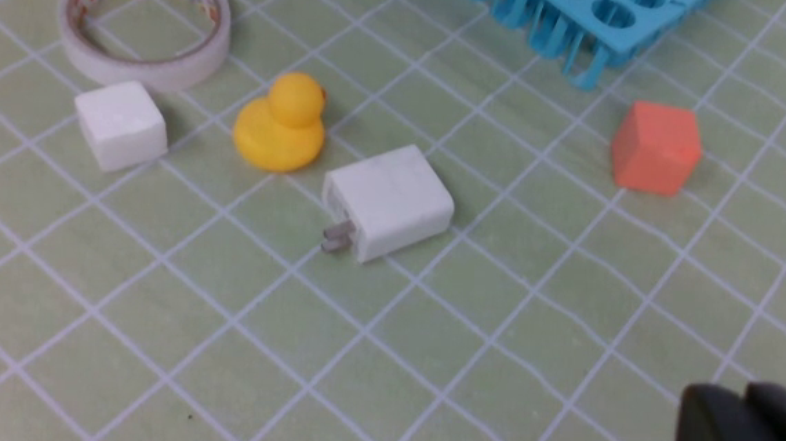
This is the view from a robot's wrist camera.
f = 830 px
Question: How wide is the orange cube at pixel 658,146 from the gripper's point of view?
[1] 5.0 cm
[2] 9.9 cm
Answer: 1

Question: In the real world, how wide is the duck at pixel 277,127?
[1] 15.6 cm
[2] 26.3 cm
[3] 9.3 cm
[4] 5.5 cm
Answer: 4

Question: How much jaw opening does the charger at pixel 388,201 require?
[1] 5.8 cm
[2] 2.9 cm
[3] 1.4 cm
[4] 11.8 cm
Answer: 1

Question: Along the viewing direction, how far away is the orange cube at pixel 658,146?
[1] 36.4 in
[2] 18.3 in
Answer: 2

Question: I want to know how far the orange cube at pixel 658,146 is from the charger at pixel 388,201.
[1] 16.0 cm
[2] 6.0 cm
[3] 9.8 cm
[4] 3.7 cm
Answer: 1

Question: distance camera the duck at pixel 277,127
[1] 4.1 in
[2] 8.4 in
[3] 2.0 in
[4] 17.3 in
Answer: 4

